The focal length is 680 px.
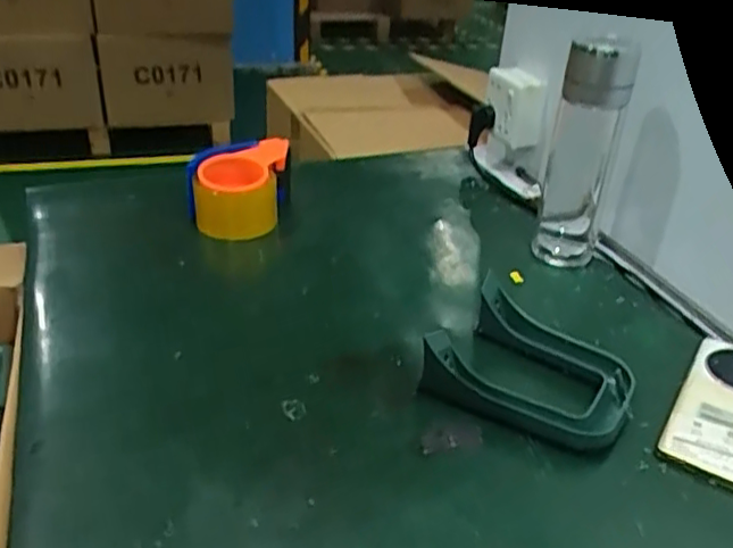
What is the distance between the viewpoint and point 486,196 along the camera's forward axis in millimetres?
933

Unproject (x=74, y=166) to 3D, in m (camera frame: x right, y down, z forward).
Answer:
(-1.001, -0.368, 2.340)

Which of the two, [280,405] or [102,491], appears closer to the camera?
[102,491]

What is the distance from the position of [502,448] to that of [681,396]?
0.552 ft

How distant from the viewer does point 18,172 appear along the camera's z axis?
2.274m

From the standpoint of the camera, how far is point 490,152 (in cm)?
103.9

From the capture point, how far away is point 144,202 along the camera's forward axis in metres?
0.810

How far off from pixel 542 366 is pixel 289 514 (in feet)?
0.871

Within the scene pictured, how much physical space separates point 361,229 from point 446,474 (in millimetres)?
380

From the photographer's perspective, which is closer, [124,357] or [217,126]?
[124,357]

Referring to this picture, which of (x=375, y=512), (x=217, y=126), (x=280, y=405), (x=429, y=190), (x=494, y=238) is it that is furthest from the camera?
(x=217, y=126)

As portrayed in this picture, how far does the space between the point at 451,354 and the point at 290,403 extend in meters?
0.140

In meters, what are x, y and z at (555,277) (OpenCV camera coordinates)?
(0.210, 0.004, 0.760)

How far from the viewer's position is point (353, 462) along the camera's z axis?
1.679 feet

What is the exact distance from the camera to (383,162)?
3.220 ft

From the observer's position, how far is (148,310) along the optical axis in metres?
0.641

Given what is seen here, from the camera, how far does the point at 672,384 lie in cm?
59.4

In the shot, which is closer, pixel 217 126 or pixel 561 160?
pixel 561 160

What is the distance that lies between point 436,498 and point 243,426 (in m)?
0.159

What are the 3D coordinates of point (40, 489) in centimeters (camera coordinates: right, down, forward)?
(-23.5, 15.5, 49.2)

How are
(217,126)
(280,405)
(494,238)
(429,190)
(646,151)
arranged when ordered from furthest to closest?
(217,126), (429,190), (494,238), (646,151), (280,405)

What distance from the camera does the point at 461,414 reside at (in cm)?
55.9

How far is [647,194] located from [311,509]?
1.684 ft
